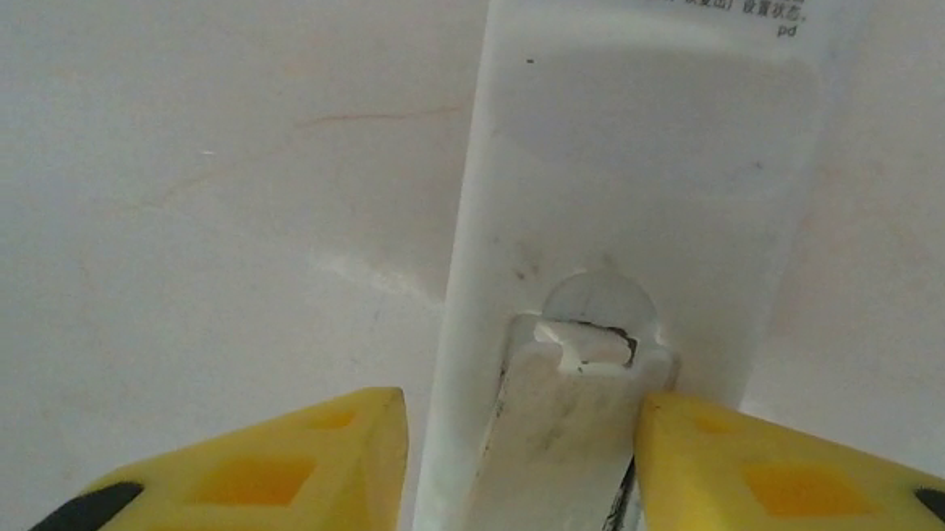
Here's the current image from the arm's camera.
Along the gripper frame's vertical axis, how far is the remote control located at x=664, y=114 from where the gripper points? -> up 4.4cm
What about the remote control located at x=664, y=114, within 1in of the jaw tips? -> no
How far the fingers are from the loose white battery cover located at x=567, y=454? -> 0.8cm
